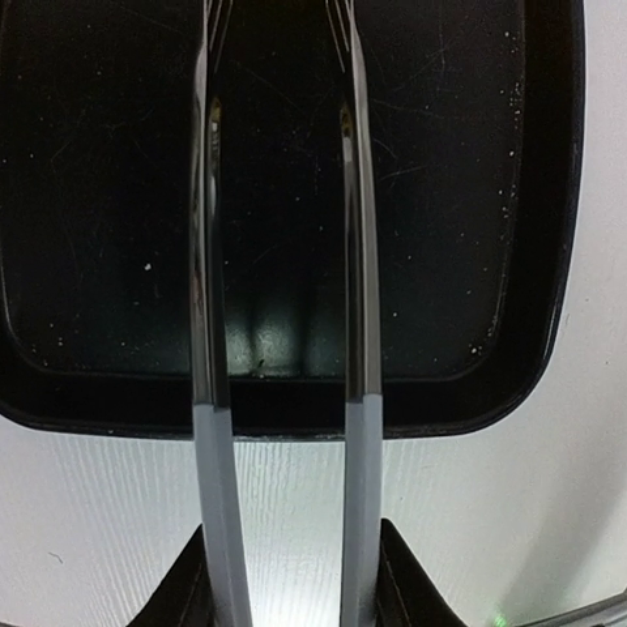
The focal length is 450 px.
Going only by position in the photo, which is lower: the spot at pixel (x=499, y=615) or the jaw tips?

The spot at pixel (x=499, y=615).

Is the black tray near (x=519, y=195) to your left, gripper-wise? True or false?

False.

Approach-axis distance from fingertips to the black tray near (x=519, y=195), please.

~108 mm.

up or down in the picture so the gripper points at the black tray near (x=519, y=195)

Up.

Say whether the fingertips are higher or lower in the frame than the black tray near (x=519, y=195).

Lower.

